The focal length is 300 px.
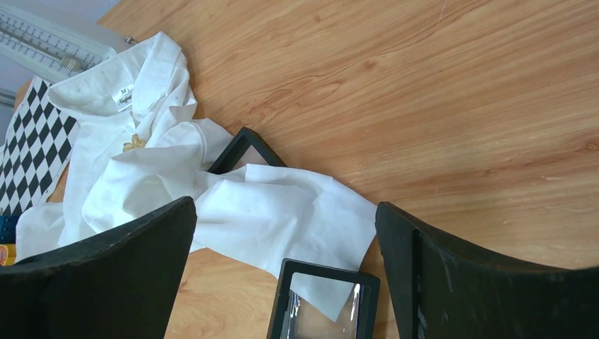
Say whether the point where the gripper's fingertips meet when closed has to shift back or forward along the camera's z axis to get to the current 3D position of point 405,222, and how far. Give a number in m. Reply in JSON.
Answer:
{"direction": "back", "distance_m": 0.042}

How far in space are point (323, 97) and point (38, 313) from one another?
0.826ft

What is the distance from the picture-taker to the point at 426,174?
22.1 cm

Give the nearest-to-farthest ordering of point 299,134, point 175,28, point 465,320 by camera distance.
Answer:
point 465,320, point 299,134, point 175,28

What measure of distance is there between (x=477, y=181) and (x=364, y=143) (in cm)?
8.6

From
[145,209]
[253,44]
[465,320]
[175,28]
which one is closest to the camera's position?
[465,320]

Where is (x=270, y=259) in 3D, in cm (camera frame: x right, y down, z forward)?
(-2.1, 7.4, 24.5)

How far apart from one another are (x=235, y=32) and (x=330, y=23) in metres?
0.13

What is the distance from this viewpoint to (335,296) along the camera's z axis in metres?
0.22

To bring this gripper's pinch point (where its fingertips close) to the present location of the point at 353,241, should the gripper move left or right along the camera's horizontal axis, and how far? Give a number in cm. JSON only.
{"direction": "right", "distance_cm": 4.8}

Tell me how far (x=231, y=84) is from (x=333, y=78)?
13.0 cm

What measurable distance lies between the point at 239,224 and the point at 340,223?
0.08m

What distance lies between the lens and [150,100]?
0.36 m

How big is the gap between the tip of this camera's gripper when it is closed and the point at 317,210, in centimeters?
9.9

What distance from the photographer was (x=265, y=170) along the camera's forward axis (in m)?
0.25

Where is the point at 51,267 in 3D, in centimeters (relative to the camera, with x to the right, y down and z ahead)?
(-5.6, 2.3, 6.9)

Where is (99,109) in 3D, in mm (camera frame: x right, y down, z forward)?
(-254, -76, 388)

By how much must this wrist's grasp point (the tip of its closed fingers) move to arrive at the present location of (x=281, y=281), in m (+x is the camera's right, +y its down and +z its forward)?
(-0.004, 0.056, 0.048)

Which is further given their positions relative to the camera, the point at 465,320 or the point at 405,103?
the point at 405,103

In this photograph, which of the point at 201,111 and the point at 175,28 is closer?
the point at 201,111

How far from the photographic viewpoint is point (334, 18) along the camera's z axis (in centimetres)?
29.2

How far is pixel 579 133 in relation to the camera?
0.18 m

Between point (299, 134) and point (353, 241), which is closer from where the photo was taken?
point (353, 241)

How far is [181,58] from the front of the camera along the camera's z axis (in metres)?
0.38

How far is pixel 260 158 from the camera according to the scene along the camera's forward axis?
29.7cm

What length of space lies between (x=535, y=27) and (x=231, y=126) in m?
0.27

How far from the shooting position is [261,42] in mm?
337
